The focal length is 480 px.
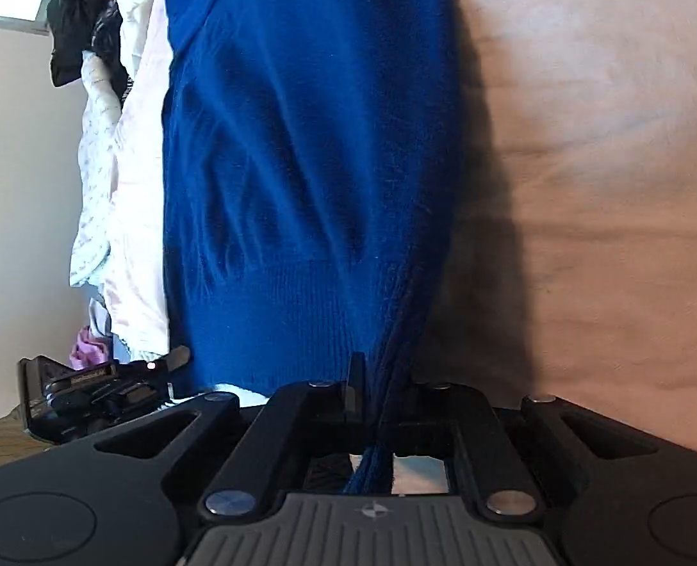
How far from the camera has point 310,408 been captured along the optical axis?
93 mm

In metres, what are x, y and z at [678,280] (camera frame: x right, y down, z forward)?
(0.079, 0.001, 0.095)

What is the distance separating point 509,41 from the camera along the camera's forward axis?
13.6 centimetres

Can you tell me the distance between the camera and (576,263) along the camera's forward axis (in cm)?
11.8

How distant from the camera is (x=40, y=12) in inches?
66.78

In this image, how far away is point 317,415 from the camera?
94 mm

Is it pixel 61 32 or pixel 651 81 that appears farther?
pixel 61 32

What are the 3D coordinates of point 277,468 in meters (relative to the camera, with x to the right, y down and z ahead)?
(-0.011, 0.028, 0.069)

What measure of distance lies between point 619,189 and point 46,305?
2453 mm

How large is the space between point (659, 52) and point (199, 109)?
34.8cm

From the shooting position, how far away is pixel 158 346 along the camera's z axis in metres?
0.524

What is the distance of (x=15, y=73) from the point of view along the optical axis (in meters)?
1.696

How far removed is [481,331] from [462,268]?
0.021m

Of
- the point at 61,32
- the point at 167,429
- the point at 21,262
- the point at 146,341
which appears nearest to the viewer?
the point at 167,429

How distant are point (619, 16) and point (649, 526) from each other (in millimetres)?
127

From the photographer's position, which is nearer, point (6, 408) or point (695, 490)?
point (695, 490)

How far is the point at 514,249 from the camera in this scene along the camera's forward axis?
13.5cm

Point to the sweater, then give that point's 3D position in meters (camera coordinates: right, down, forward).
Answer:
(315, 93), at (-0.016, -0.090, 0.215)
